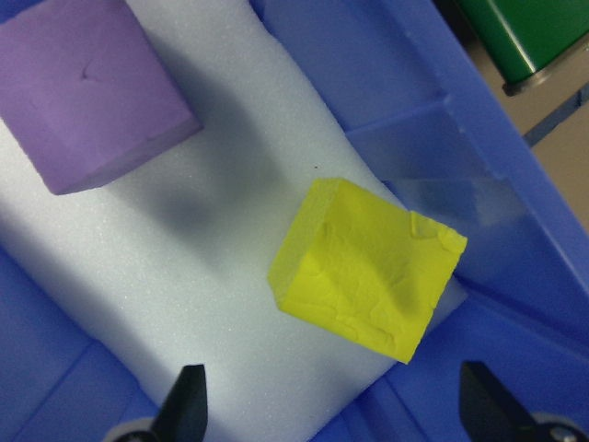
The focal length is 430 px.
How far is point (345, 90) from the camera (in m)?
0.186
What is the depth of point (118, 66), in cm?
15.2
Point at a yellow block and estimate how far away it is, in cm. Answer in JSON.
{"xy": [368, 267], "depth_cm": 17.2}
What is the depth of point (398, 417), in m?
0.215
